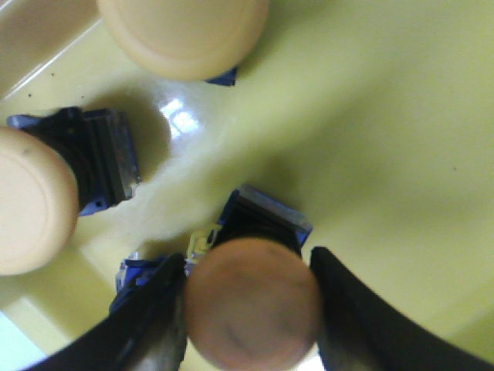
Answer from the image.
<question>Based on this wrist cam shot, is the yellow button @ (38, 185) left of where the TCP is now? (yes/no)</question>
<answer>Yes</answer>
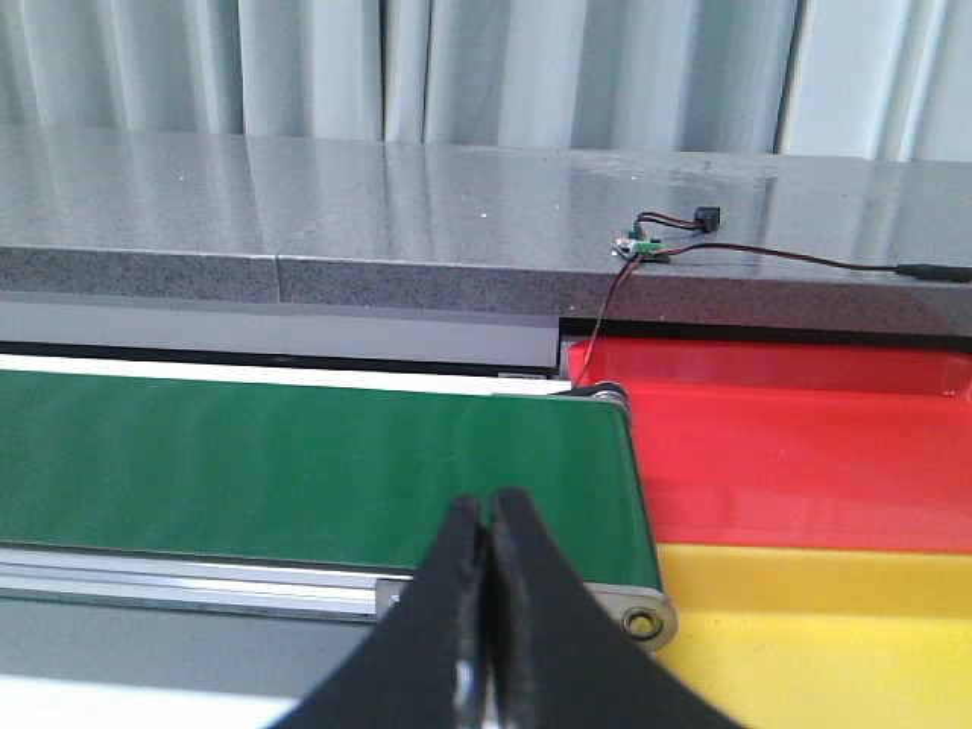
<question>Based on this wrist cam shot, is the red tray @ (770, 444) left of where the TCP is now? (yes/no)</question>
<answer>No</answer>
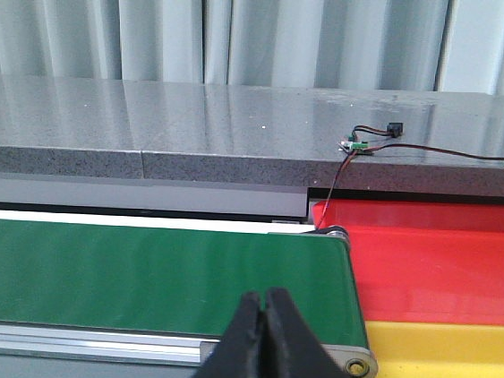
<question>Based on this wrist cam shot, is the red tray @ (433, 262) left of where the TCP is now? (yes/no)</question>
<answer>No</answer>
